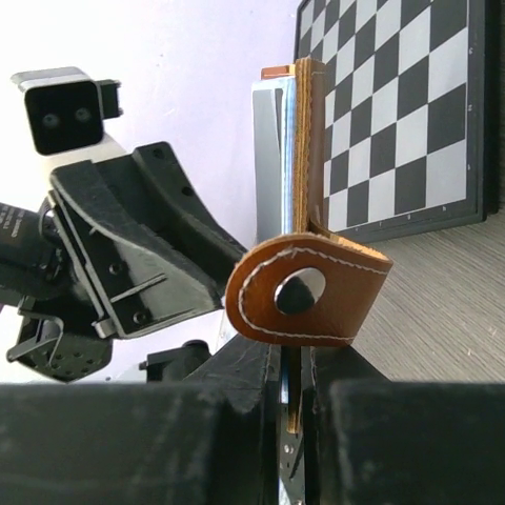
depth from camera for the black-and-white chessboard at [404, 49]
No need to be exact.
Estimated at 0.33 m.
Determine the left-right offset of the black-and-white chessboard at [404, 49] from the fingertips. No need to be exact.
0.08 m to the right or so.
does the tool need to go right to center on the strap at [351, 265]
Yes
